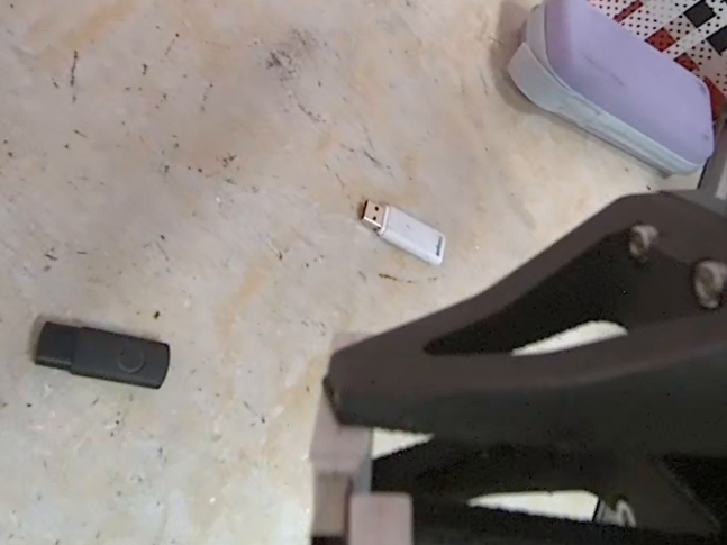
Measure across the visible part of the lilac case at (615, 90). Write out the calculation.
True span ≈ 8.0 cm
Opposite edges: (587, 132), (648, 44)
Apparent span = √((648 − 587)² + (132 − 44)²) = 107 px
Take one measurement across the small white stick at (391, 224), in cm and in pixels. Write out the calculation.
True span ≈ 5.7 cm
Opposite edges: (359, 206), (444, 253)
Apparent span = √((444 − 359)² + (253 − 206)²) = 97 px
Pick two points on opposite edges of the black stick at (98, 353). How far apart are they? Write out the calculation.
True span ≈ 5.5 cm
Opposite edges: (35, 341), (167, 367)
Apparent span = √((167 − 35)² + (367 − 341)²) = 135 px
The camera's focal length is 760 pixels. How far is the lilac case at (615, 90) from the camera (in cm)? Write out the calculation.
Distance = focal length × true span / apparent span = 760 × 8.0 / 107 = 56.8 cm
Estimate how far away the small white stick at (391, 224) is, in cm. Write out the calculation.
Distance = focal length × true span / apparent span = 760 × 5.7 / 97 = 44.7 cm
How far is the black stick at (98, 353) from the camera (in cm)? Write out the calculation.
Distance = focal length × true span / apparent span = 760 × 5.5 / 135 = 31.0 cm
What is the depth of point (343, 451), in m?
0.116
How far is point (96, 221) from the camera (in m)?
0.348
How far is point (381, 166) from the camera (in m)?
0.450
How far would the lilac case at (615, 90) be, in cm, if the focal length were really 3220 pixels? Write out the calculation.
Distance = focal length × true span / apparent span = 3220 × 8.0 / 107 = 240.7 cm
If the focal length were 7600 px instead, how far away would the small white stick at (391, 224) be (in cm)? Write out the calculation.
Distance = focal length × true span / apparent span = 7600 × 5.7 / 97 = 446.6 cm
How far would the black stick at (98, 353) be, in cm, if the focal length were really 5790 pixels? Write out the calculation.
Distance = focal length × true span / apparent span = 5790 × 5.5 / 135 = 235.9 cm
